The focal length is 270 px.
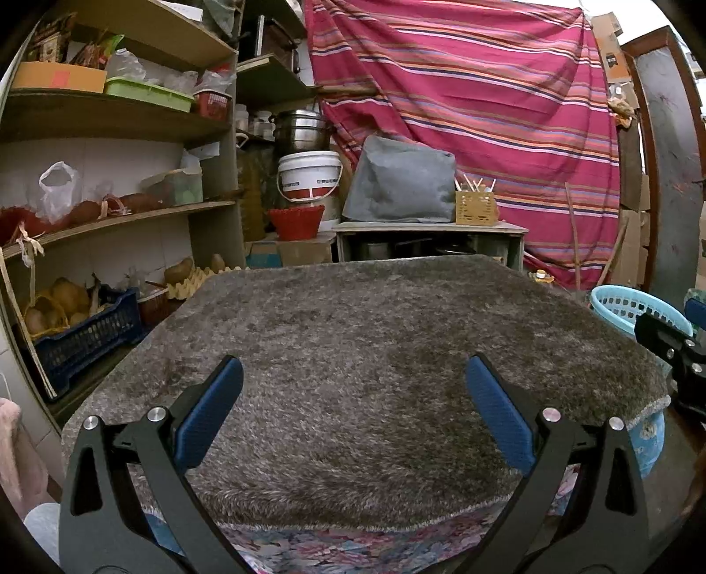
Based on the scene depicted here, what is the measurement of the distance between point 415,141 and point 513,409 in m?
1.387

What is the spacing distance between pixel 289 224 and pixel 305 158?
0.344 metres

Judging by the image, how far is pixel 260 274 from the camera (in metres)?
0.615

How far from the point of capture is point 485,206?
3.053 feet

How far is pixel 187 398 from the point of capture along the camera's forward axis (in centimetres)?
7.4

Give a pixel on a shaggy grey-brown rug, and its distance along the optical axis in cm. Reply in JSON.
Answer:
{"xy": [362, 345], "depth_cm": 32.1}

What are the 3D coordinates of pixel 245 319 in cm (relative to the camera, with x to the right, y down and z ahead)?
(-16.9, 5.9, 40.3)

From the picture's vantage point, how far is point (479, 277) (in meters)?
0.525

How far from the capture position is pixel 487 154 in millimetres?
1148

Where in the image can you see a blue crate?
(84,336)

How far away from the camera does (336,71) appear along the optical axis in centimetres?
115.5

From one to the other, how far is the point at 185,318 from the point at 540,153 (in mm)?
1657

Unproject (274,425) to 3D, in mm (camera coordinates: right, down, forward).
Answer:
(-66, 120, 199)

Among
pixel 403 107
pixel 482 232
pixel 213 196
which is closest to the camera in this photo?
pixel 213 196

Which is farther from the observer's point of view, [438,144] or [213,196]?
[438,144]

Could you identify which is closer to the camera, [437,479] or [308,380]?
[437,479]

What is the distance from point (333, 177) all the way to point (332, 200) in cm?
10.6

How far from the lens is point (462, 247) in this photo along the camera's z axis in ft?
3.420

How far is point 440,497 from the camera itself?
125 millimetres
